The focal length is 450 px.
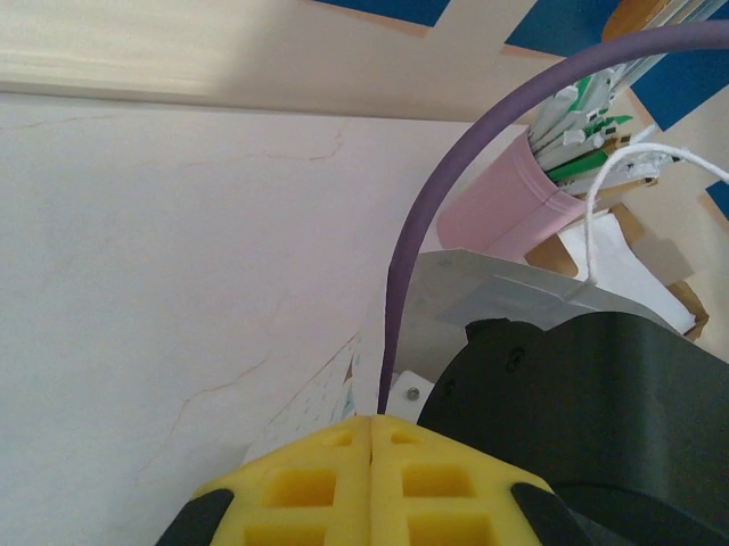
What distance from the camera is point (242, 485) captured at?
0.212 feet

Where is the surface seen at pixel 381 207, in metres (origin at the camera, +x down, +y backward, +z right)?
(-0.076, -0.525, 0.019)

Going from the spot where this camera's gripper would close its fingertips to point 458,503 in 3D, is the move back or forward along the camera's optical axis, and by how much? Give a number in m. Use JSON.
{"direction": "back", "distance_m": 0.034}

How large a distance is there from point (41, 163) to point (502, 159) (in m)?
0.425

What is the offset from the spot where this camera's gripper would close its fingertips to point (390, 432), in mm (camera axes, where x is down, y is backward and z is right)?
(-5, 12, 3)

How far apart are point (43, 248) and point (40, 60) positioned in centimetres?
18.1

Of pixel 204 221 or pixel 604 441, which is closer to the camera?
pixel 604 441

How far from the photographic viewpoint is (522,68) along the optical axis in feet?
2.149

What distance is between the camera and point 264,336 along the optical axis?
1.266 feet

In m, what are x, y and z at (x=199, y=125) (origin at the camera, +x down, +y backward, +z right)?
(-0.153, -0.464, -0.172)

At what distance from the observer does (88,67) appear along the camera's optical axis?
1.355ft

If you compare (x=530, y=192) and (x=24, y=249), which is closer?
(x=24, y=249)

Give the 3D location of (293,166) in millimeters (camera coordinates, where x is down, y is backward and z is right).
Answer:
(-117, -494, -79)

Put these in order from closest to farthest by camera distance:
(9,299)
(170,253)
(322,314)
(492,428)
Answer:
(492,428), (9,299), (170,253), (322,314)

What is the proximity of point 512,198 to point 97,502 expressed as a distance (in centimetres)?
42.2

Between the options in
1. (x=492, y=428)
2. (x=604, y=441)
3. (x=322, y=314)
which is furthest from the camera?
(x=322, y=314)

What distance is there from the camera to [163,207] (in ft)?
1.318

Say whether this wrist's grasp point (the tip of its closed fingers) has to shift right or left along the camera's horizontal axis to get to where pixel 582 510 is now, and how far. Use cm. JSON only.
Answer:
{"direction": "right", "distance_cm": 3.8}

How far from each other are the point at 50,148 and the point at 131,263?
0.420 feet

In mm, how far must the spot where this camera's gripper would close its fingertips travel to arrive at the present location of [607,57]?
109

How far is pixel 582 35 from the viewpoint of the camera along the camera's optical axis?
637 millimetres

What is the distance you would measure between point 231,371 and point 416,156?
0.379 meters

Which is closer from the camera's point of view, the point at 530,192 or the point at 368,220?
the point at 530,192

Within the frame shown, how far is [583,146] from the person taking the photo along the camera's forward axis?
37.0cm

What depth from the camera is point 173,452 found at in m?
0.315

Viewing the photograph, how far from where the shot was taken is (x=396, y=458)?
72mm

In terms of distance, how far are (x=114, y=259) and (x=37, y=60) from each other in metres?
0.199
